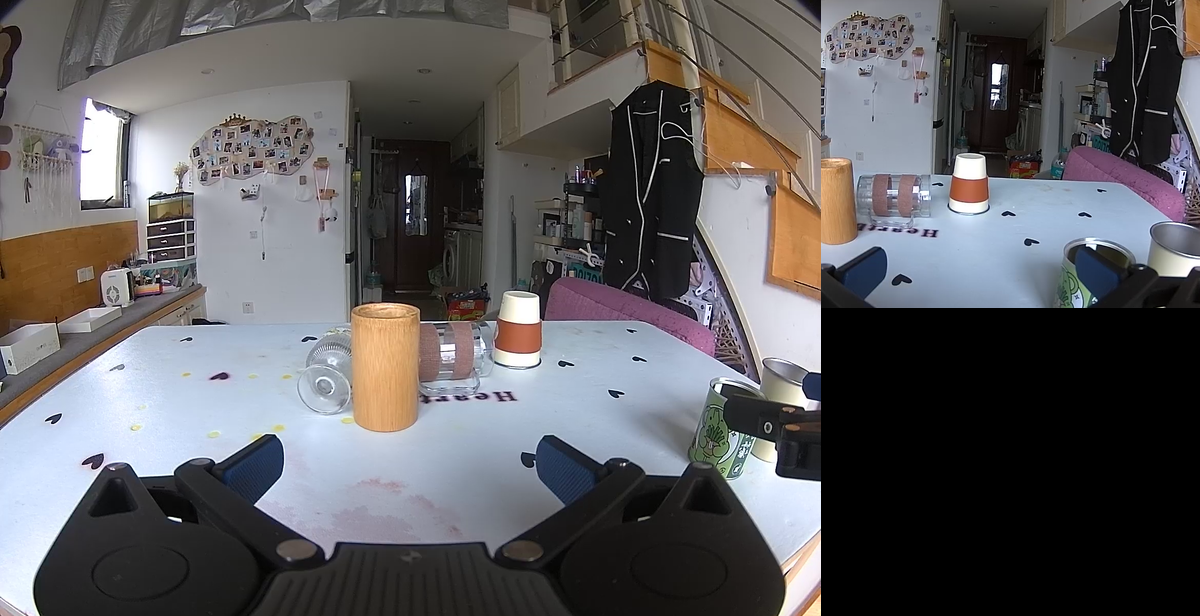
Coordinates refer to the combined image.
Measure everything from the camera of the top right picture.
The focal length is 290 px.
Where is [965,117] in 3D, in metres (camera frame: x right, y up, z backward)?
(-0.686, 0.574, -4.539)

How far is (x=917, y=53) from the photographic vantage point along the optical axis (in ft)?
8.06

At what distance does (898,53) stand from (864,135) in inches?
32.94

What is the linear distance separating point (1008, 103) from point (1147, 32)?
3807mm

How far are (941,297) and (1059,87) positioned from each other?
2.42m

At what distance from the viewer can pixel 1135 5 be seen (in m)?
0.97

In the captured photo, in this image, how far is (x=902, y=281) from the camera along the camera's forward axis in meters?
0.31

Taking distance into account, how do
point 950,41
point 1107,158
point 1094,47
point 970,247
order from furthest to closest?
point 950,41
point 1094,47
point 1107,158
point 970,247

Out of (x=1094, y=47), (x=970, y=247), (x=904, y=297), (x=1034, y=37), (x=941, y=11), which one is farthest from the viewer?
(x=1034, y=37)

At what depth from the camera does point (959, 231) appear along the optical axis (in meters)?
0.47

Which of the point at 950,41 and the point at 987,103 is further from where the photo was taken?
the point at 987,103

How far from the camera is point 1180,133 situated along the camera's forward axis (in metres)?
0.81

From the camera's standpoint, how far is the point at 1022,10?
2990mm

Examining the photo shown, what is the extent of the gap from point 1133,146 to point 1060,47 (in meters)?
1.72

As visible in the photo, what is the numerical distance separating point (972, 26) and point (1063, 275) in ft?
13.27

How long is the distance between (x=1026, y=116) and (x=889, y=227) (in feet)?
11.74

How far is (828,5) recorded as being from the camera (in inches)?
88.12

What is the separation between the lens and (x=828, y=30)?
229.3cm

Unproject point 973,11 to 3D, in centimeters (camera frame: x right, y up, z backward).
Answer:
(-39.6, 166.4, -313.6)

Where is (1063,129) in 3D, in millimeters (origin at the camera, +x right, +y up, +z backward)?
(468, 219, -2564)

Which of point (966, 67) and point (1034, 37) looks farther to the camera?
point (966, 67)

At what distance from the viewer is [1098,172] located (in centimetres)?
104.8

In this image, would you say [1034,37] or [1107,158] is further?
[1034,37]
